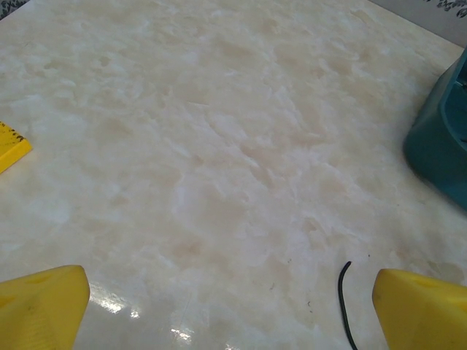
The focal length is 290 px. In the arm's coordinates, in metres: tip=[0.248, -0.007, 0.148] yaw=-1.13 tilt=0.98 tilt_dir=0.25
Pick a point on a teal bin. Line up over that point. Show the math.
Teal bin: pixel (435, 144)
Going straight down, the gripper lands at: (179, 308)
Error right in the picture ~ 0.240 m
Error up in the picture ~ 0.155 m
Picture right, in the arm's axes = (cos(yaw), sin(yaw)) = (cos(-1.13), sin(-1.13)) = (0.427, -0.904)
Picture up, in the arm's axes = (-sin(yaw), cos(yaw)) = (0.904, 0.427)
Move = error right * picture right + error up * picture up = 0.240 * (0.427, -0.904) + 0.155 * (0.904, 0.427) = (0.243, -0.151) m
Goal = tip + move = (0.248, -0.007) + (0.243, -0.151) = (0.491, -0.158) m
Distance to move = sqrt(0.243**2 + (-0.151)**2) = 0.286 m
Already lined up (within 0.02 m)? 0.286 >= 0.02, so no
